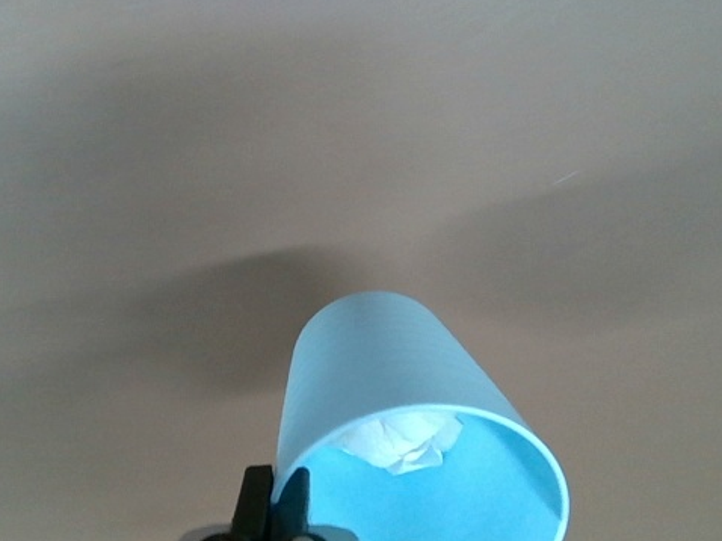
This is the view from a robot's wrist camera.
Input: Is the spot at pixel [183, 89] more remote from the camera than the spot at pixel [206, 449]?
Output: no
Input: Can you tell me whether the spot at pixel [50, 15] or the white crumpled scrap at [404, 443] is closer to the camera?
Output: the white crumpled scrap at [404, 443]
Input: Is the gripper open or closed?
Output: It looks nearly closed.
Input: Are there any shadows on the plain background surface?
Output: Yes, there are soft dark shadows on it.
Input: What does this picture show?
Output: A light blue cup-like container with a crumpled white piece of material inside is next to black gripper fingers, against a plain greyish-beige surface.
